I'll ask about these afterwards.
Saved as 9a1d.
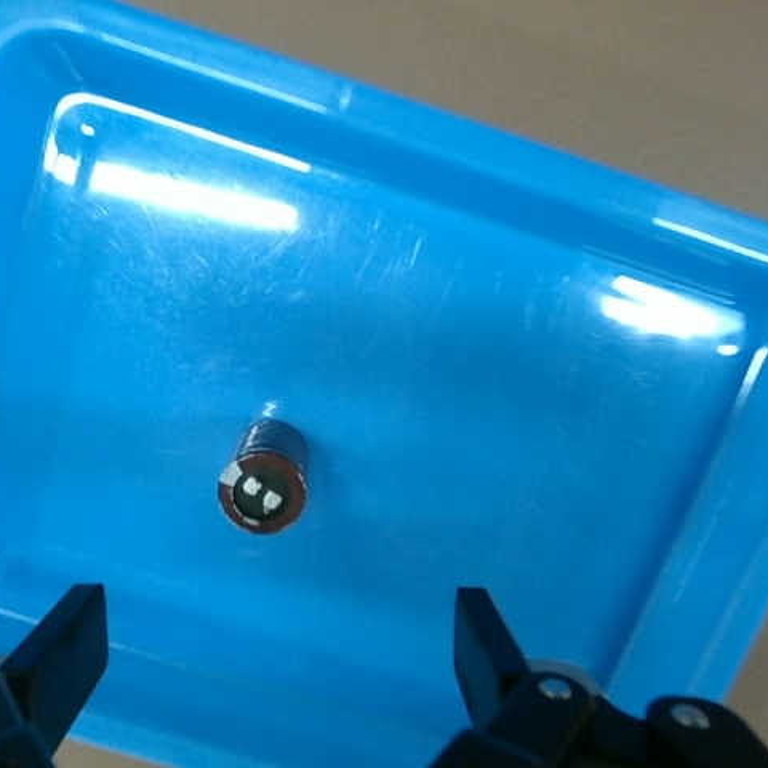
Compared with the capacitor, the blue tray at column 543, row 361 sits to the right in the photo.
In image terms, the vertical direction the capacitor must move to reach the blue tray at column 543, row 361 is up.
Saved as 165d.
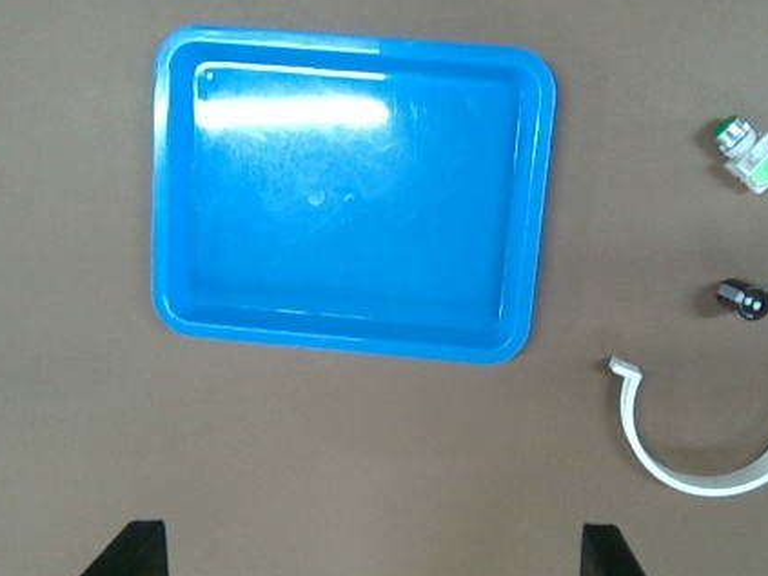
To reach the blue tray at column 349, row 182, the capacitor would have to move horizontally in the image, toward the left.
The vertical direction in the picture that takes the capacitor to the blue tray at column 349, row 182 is up.
